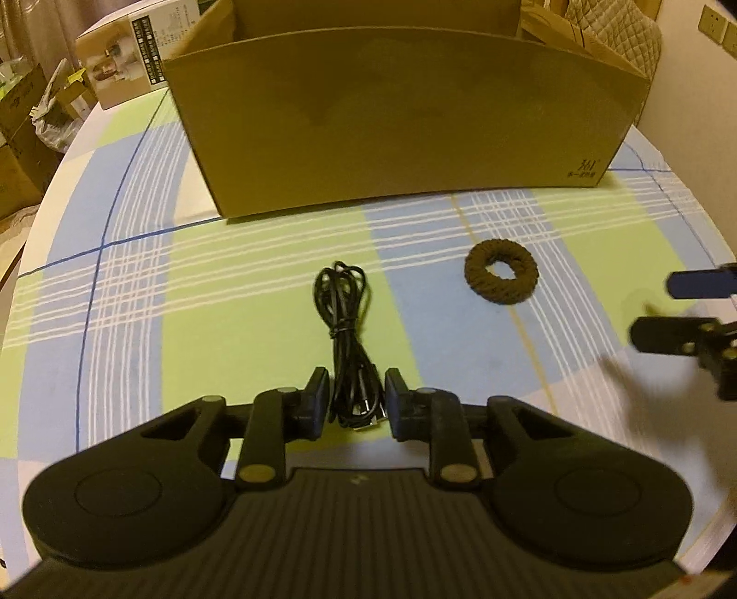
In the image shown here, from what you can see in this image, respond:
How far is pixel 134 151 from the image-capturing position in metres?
0.302

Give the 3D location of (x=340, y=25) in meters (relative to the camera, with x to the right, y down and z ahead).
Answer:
(-0.020, -0.297, 0.298)

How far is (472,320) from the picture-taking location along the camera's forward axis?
207 millimetres

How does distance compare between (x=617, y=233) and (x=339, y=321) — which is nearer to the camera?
(x=339, y=321)

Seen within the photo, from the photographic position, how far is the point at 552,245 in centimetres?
23.8

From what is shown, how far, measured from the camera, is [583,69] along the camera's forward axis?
6.18 inches

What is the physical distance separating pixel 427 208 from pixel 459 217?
2.6cm

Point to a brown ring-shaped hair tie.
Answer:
(501,272)

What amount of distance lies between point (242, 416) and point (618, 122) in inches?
12.76

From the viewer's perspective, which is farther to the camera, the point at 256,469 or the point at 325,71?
the point at 325,71

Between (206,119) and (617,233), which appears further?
(617,233)

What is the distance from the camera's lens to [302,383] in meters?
0.188

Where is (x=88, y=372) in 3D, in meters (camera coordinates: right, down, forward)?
(-0.191, 0.057, 0.182)

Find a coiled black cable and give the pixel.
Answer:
[348, 341]

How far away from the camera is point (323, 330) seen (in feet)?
0.674

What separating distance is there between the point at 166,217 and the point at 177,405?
0.159 metres

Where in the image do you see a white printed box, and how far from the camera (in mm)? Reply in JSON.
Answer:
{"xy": [124, 60], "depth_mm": 313}

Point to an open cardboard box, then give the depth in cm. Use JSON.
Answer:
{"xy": [406, 115], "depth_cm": 19.1}

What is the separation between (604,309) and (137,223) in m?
0.383

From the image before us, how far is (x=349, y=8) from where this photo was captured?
0.279 metres

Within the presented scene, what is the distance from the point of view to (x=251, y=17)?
26.5 cm
